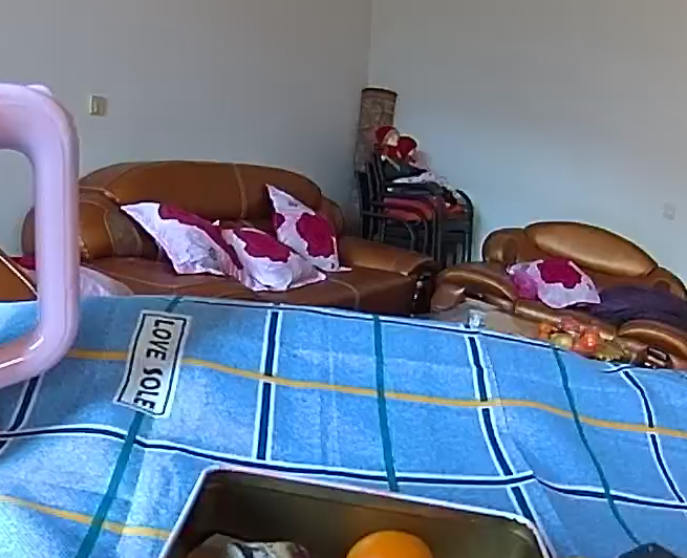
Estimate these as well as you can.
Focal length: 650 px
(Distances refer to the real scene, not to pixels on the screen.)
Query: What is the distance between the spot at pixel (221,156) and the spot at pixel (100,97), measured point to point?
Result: 2.9 ft.
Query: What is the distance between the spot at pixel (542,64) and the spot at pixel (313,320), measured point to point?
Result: 14.0 ft.
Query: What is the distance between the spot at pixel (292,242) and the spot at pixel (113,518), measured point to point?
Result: 9.3 ft.
